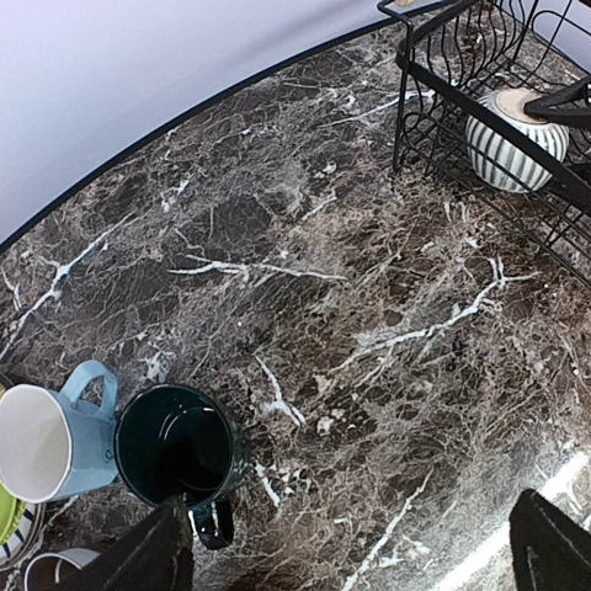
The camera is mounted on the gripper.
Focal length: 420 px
<question>Where does the striped grey dish located at (489, 148) lie vertically with respect to the gripper's line of approach, according to the wrist camera?</question>
<answer>6.8 centimetres up.</answer>
<question>Project the fingertip-to-small handle located at (212, 520) vector onto the approach axis: how long is it?</question>
<answer>About 10.4 centimetres.</answer>
<question>is the small handle located at (212, 520) more right than the gripper fingers
Reply YES or NO.</question>
<answer>NO.</answer>
<question>fingertips to the dark green mug, forward component along the gripper's axis only?</question>
<answer>About 18.2 centimetres.</answer>
<question>Distance of the striped grey dish located at (489, 148) from the lens?</question>
<answer>About 34.6 centimetres.</answer>
<question>right shift needed to reach the dark green mug? Reply YES or NO.</question>
<answer>NO.</answer>
<question>In the eye-in-hand camera, how far vertically is the small handle located at (212, 520) from the gripper's approach line?</question>
<answer>15.2 centimetres down.</answer>
